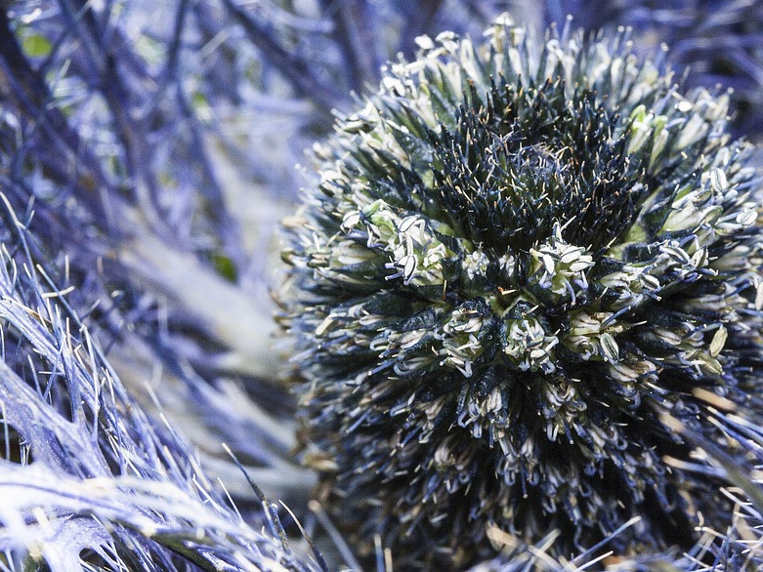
What's the distance to the dark green floret at (529, 299) from the camera position? I need it in centimeters. Use a full sentence.
The distance between the camera and the dark green floret at (529, 299) comes out to 5.5 centimeters.
What's the distance to pixel (473, 219) from the camera position? I need it in centimeters. Use a full sentence.
The distance between the camera and pixel (473, 219) comes out to 5.6 centimeters.
What's the distance to pixel (125, 221) from the camera position? I need it in centimeters. Use a full sentence.
The distance between the camera and pixel (125, 221) comes out to 7.1 centimeters.
What's the distance to pixel (609, 167) from the camera position? I need it in centimeters. Use a full sentence.
The distance between the camera and pixel (609, 167) comes out to 5.7 centimeters.
